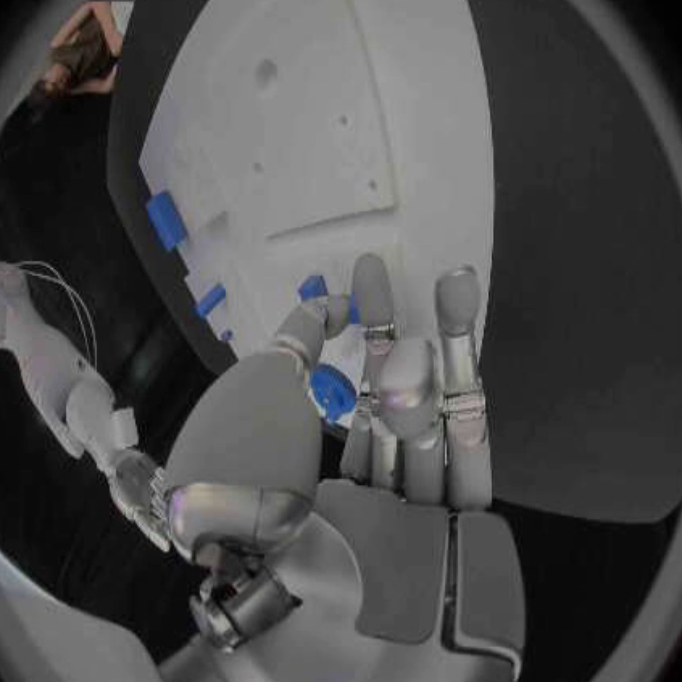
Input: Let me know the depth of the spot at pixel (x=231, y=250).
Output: 0.20 m
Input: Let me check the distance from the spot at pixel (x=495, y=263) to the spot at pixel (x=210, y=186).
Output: 0.22 m
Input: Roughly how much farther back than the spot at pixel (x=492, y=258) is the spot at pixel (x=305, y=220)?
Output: 0.03 m
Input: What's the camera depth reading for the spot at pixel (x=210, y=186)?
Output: 0.15 m
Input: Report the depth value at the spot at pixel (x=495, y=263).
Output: 0.10 m
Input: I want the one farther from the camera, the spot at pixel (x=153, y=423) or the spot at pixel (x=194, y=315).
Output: the spot at pixel (x=153, y=423)
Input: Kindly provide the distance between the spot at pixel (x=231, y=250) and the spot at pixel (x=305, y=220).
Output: 0.11 m
